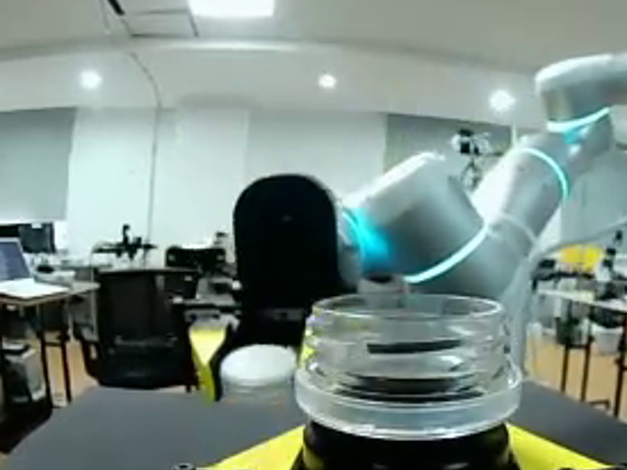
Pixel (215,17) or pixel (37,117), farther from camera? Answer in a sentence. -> When pixel (215,17) and pixel (37,117) are compared by camera distance, the farther is pixel (37,117).
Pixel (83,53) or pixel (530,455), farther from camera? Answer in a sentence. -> When pixel (83,53) and pixel (530,455) are compared by camera distance, the farther is pixel (83,53).
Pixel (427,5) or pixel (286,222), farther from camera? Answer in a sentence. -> When pixel (427,5) and pixel (286,222) are compared by camera distance, the farther is pixel (427,5).
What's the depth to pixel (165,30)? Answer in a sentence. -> The distance from the camera to pixel (165,30) is 2.69m.
